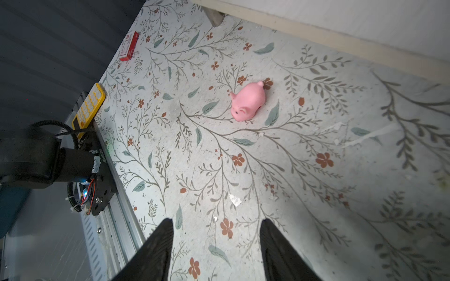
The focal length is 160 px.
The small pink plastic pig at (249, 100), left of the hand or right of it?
right
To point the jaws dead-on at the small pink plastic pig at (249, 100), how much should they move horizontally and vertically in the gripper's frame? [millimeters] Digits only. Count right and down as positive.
(39, -42)
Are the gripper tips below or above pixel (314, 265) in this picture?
above
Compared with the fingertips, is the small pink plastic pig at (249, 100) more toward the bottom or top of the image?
top
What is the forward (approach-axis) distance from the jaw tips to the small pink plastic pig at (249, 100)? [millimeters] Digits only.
115
